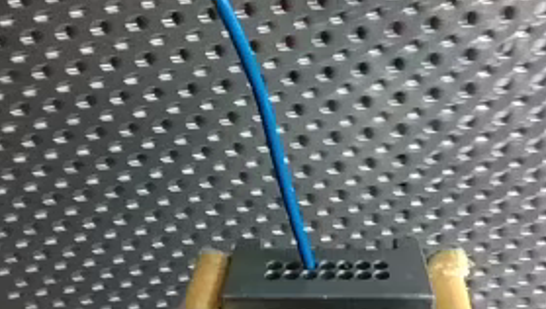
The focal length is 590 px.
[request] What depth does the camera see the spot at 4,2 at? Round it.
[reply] approximately 0.34 m
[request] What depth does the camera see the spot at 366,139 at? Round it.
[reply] approximately 0.35 m
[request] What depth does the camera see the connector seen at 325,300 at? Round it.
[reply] approximately 0.11 m
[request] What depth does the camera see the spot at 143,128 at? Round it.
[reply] approximately 0.36 m
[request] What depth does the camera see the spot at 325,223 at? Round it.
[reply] approximately 0.38 m
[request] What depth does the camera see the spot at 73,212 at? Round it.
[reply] approximately 0.39 m
